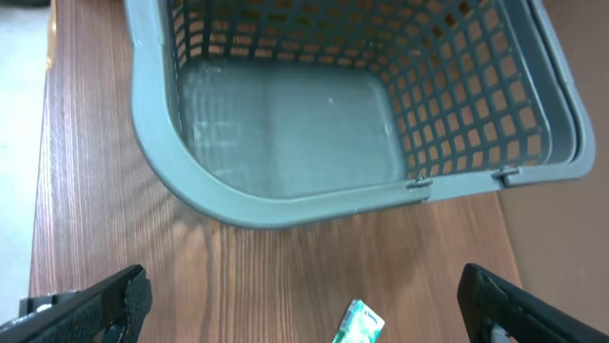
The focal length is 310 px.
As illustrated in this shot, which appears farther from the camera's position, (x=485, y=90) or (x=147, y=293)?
(x=485, y=90)

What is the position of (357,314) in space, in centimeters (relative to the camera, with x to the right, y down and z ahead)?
(7.4, 20.2, 43.6)

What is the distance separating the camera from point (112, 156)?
15.45 inches

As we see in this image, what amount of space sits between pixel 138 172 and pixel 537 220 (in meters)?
0.720

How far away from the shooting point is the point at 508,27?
0.346m

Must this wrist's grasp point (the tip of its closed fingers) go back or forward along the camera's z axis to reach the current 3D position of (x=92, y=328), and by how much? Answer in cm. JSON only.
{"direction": "back", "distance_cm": 2.4}

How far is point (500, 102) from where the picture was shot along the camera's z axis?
0.374 m

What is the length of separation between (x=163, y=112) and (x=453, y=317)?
580mm

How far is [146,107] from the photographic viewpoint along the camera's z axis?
149 mm

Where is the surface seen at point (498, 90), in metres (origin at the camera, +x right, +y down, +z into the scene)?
(0.232, -0.099, 0.368)

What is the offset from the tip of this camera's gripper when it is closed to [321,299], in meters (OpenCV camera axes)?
(0.024, 0.152, 0.354)

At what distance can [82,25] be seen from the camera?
0.422 meters

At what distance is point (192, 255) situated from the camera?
0.397 m

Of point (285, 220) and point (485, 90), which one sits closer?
point (285, 220)

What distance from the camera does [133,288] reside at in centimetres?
8.7

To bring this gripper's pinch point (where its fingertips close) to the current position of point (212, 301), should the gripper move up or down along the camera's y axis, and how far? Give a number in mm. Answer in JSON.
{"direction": "down", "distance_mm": 131}

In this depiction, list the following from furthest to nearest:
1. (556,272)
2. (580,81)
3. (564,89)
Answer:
1. (556,272)
2. (580,81)
3. (564,89)

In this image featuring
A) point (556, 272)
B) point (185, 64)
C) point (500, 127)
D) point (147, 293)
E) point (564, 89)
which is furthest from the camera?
point (556, 272)

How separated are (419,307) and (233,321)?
30.7cm

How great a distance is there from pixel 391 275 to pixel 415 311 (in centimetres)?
7.1

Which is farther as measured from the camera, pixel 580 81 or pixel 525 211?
pixel 525 211

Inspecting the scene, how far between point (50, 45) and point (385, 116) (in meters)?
0.497

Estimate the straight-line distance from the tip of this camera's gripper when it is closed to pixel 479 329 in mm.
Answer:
51

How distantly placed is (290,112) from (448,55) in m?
0.238

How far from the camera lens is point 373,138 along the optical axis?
525mm

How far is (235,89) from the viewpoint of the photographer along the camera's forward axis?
0.450 m

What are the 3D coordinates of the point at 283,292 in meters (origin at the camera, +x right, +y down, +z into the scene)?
(-0.031, 0.168, 0.430)
